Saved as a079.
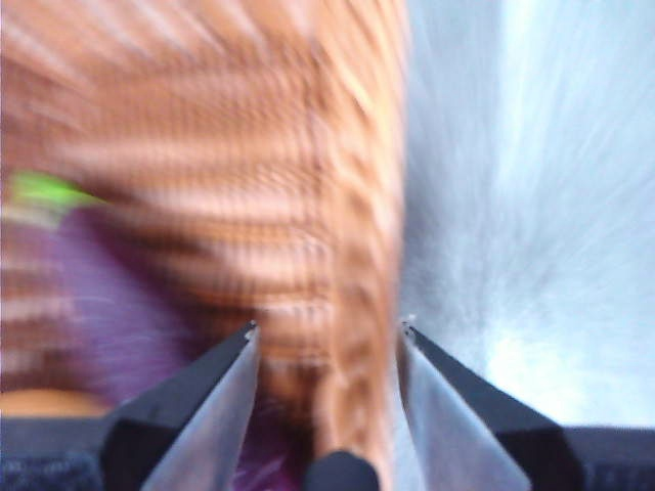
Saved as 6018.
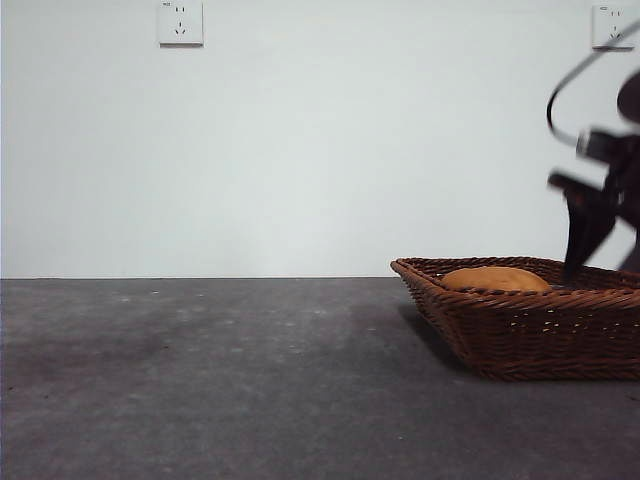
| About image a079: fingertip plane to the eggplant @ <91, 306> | 1.0 inches |
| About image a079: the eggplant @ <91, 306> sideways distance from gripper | Left 3.3 inches |
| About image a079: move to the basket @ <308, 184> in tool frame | Left 0.4 inches, then up 1.3 inches, then forward 2.0 inches |
